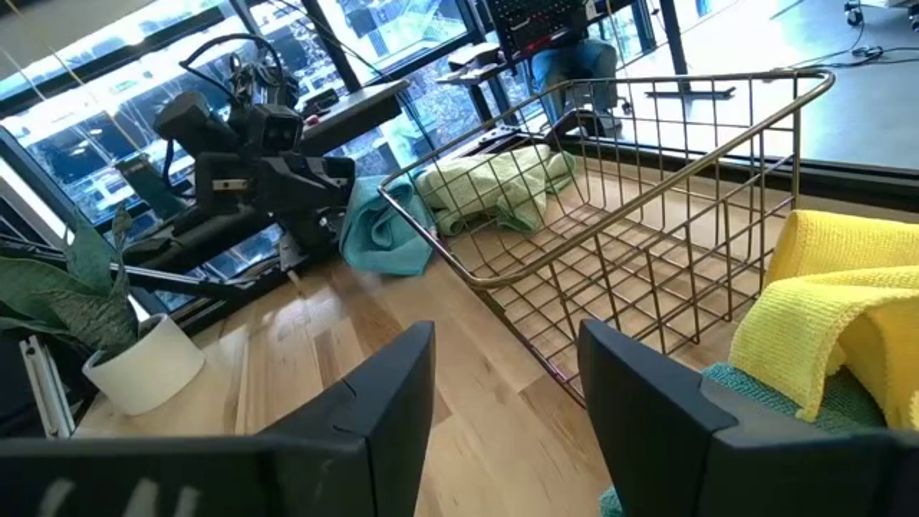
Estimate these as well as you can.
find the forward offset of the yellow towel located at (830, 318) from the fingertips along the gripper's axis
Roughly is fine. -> Roughly 5 centimetres.
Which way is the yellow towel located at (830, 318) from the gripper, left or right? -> Right, judging by the image.
